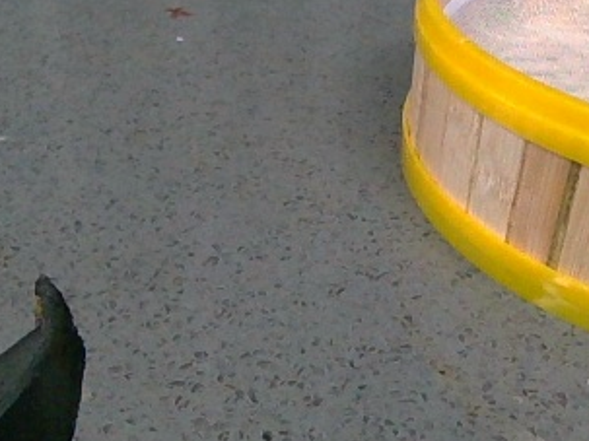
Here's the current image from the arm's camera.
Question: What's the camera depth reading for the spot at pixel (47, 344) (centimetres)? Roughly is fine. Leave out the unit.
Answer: 9

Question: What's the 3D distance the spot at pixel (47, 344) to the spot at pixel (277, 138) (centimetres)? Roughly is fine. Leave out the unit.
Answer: 23

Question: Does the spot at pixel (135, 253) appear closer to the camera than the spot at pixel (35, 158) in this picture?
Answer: yes

